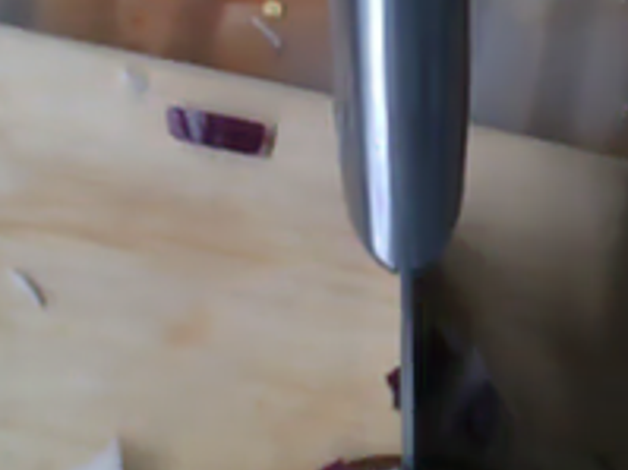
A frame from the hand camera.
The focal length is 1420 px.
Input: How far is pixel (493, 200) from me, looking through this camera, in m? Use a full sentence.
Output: Seen from the camera, pixel (493, 200) lies at a depth of 0.283 meters.
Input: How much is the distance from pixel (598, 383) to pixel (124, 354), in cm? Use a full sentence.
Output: The distance separating pixel (598, 383) and pixel (124, 354) is roughly 9.4 centimeters.
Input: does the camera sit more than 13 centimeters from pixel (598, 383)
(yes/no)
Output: Yes
